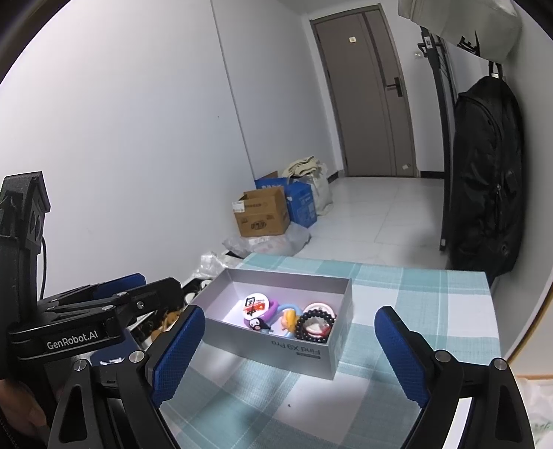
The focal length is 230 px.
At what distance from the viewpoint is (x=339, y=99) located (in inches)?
86.00

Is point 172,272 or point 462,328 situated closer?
point 462,328

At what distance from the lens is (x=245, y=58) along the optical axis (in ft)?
4.238

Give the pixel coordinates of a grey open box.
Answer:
(299, 352)

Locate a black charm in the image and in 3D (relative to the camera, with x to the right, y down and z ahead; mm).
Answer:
[256,324], at (-25, 120, 258)

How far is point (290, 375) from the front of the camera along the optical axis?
20.1cm

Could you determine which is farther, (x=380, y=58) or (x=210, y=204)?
(x=380, y=58)

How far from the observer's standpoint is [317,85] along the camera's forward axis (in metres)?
2.134

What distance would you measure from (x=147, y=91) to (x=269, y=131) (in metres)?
0.938

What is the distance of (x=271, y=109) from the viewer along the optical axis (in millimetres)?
1571

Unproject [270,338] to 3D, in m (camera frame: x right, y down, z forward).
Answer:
(-0.007, 0.103, 0.189)

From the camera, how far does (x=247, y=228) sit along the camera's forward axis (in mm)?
1264

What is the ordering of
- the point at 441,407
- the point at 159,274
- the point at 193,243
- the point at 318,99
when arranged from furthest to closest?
1. the point at 318,99
2. the point at 193,243
3. the point at 159,274
4. the point at 441,407

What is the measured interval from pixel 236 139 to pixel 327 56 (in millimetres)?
1694

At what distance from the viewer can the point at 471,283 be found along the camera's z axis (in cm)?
22.7

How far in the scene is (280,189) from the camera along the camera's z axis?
124.9 centimetres

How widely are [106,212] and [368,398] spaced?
1.022 meters

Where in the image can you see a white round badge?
(255, 306)

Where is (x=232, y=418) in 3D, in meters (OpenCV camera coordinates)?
(-0.047, 0.187, 0.161)

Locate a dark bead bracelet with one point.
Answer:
(316, 325)

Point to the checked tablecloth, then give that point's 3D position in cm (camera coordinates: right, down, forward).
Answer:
(269, 406), at (-0.9, 17.4, 17.0)

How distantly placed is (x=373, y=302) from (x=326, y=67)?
261.2cm
